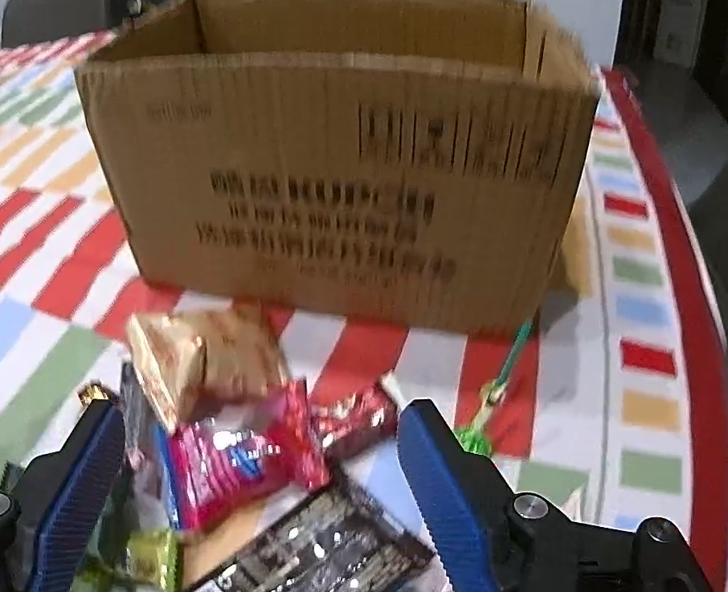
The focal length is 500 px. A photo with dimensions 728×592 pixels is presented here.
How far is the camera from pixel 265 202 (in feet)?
0.730

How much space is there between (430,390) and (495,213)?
98mm

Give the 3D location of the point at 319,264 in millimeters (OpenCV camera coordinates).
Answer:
(-22, -16, 249)

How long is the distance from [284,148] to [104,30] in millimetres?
813

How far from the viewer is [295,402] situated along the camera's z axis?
21.9cm

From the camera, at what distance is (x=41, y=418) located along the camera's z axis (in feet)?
0.740

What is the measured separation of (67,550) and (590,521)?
8.63 inches

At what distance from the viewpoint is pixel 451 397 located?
250 millimetres

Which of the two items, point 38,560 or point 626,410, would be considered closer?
point 38,560

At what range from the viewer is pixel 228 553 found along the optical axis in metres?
0.191

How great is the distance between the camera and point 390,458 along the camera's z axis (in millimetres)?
226

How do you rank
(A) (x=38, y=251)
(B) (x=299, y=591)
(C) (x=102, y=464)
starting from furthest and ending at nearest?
(A) (x=38, y=251) → (B) (x=299, y=591) → (C) (x=102, y=464)

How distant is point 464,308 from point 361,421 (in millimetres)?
80

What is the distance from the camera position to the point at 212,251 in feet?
0.834

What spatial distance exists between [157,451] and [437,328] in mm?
158

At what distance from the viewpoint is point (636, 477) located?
21.5 cm

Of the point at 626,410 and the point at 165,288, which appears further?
the point at 165,288

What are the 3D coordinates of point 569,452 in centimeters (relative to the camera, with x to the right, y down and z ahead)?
(10.6, 7.8, 22.7)

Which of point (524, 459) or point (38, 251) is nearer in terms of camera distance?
point (524, 459)

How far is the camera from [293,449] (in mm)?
200

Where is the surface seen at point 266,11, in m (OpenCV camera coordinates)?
(-0.057, -0.186, 0.283)

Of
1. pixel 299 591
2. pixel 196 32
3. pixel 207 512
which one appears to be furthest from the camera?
pixel 196 32

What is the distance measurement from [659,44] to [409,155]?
11.898ft
